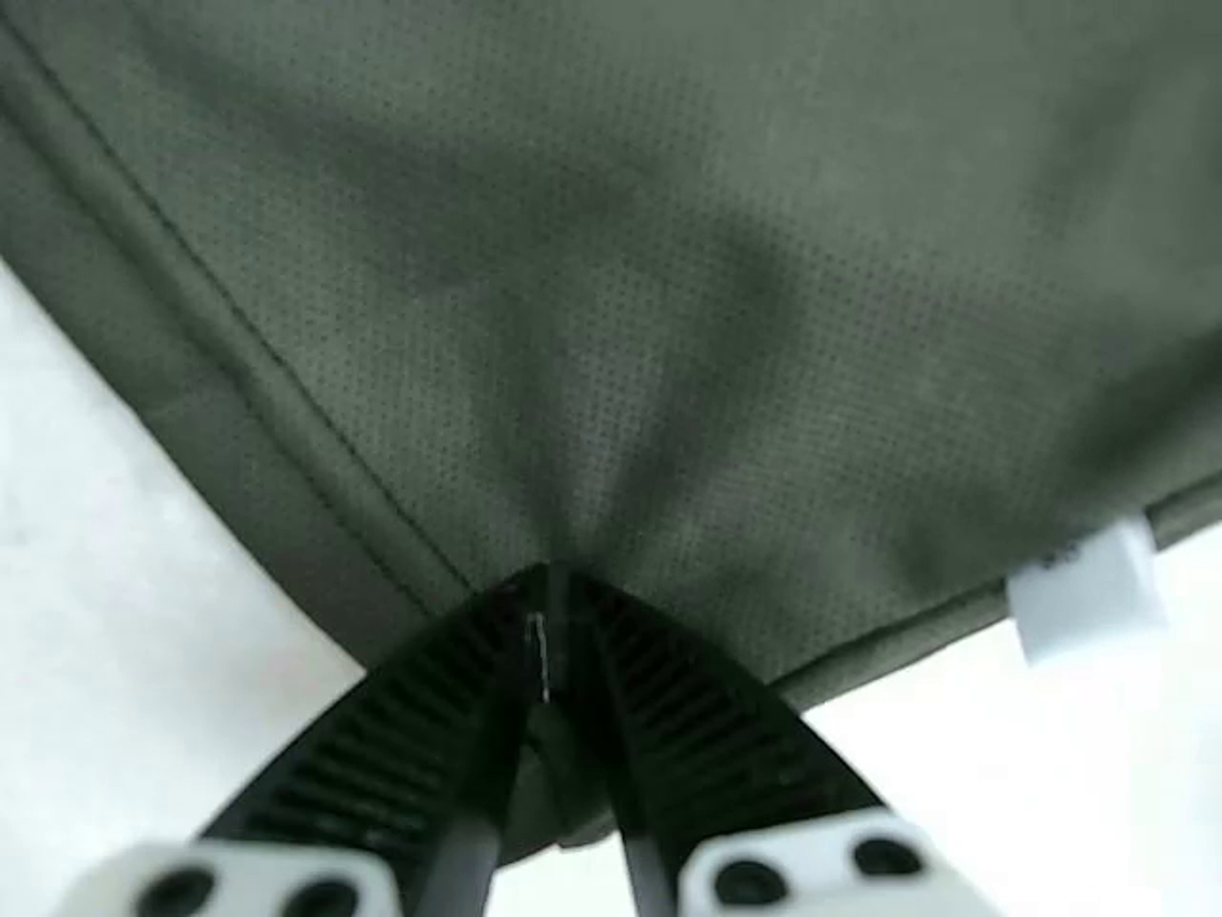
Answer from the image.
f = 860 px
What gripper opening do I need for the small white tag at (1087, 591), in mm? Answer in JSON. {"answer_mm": 13}
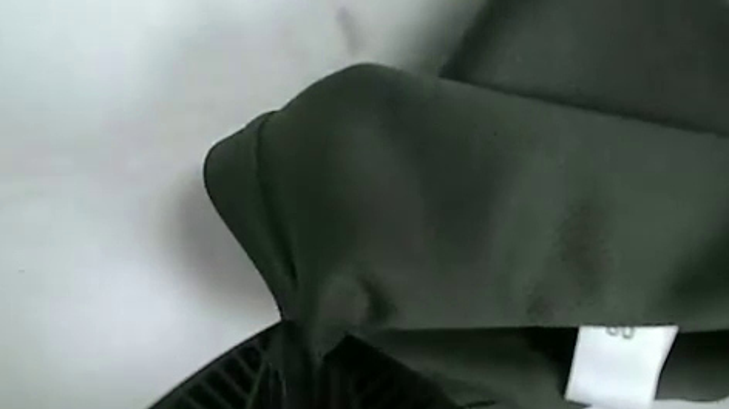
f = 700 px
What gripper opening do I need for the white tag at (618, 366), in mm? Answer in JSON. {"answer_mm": 20}
